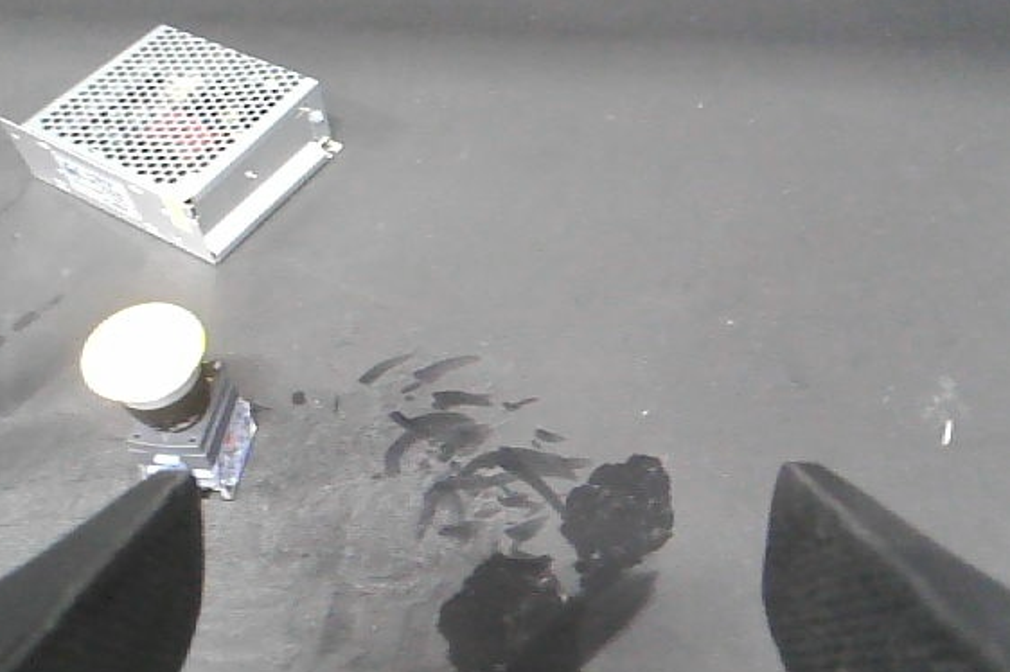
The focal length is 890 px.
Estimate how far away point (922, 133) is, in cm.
45.0
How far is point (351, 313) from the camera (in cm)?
39.9
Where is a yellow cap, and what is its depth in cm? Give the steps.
Pixel: (142, 354)
Edges: (91, 335), (197, 370)
Span in the image = √((197 − 91)² + (370 − 335)²) = 112 px
Real span ≈ 3.9 cm
Depth = focal length × real span ÷ span in the image = 890 × 3.9 ÷ 112 = 31.0 cm
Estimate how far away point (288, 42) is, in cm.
53.5
